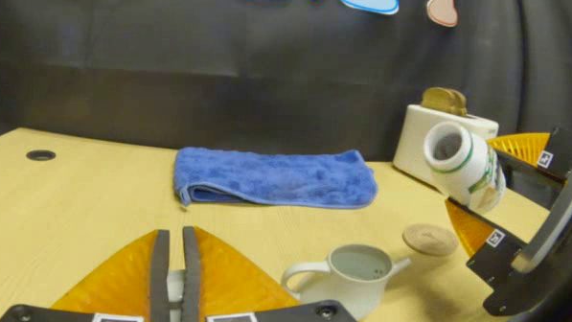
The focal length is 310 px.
- The teapot @ (349, 277): less than 4.8 in from camera?
- No.
- the camera and the blue cloth @ (276, 176) more than 9 in apart?
- Yes.
- For this photo, is point (96, 303) or point (140, 72) closer to the camera? Tell me briefly.
- Checking point (96, 303) against point (140, 72), the one with less depth is point (96, 303).
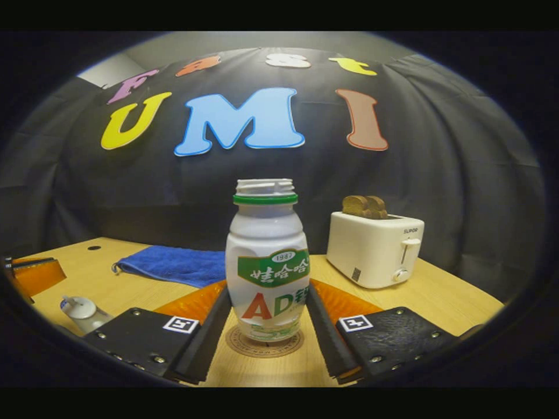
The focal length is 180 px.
- The white toaster @ (375, 249): less than 4.8 in from camera?
- No.
- the camera and the bottle @ (267, 262) more than 7.9 in apart?
- No.
- For this photo, is the coaster @ (264, 344) or point (204, 228) closer to the camera? Tell me briefly.
- Checking the coaster @ (264, 344) against point (204, 228), the one with less depth is the coaster @ (264, 344).
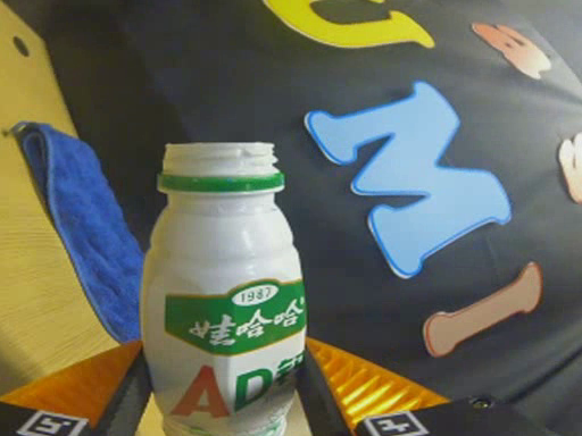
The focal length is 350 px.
- Point (201, 184): less than 6 in from camera?
- Yes.
- the camera and point (338, 164) more than 10 in apart?
- Yes.
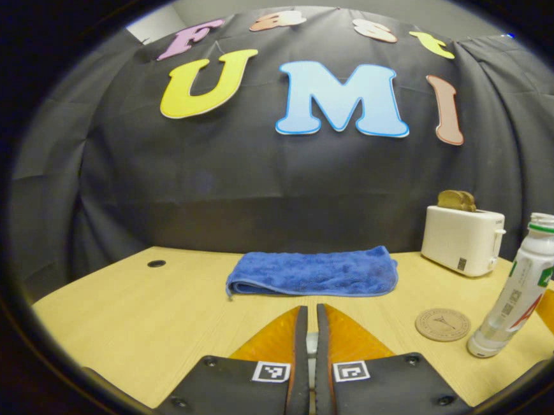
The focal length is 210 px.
- The round cork coaster @ (442, 324): less than 4 in from camera?
- No.
- the camera and the folded blue towel @ (313, 272) more than 9 in apart?
- Yes.
